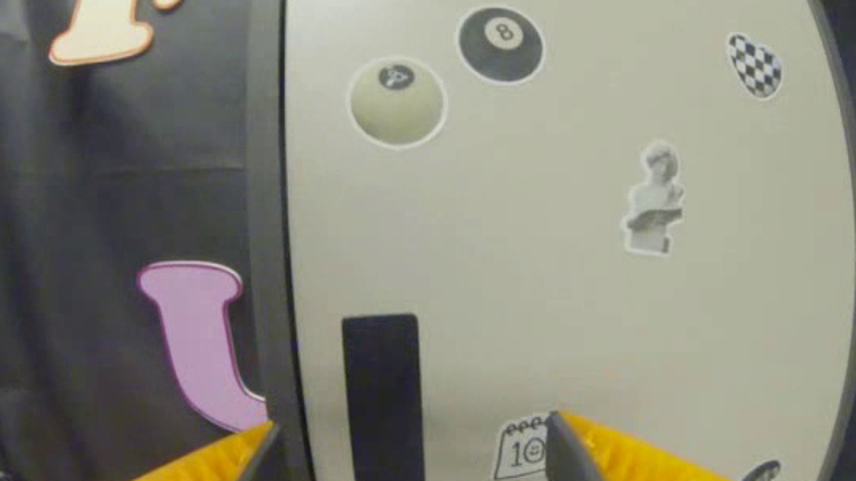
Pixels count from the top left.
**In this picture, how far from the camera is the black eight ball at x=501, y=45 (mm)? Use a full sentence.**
The depth of the black eight ball at x=501, y=45 is 224 mm.

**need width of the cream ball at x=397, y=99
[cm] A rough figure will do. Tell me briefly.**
The width of the cream ball at x=397, y=99 is 4 cm.

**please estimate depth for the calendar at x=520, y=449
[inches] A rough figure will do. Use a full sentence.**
The camera is separated from the calendar at x=520, y=449 by 8 in.

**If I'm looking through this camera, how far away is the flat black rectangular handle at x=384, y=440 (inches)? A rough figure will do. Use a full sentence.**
Measured from the camera, the flat black rectangular handle at x=384, y=440 is 8 in away.

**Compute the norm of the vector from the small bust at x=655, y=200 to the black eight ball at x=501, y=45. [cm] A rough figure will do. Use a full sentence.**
The actual distance between the small bust at x=655, y=200 and the black eight ball at x=501, y=45 is close to 11 cm.

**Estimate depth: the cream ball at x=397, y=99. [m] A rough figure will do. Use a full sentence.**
The range from the camera to the cream ball at x=397, y=99 is 0.21 m.

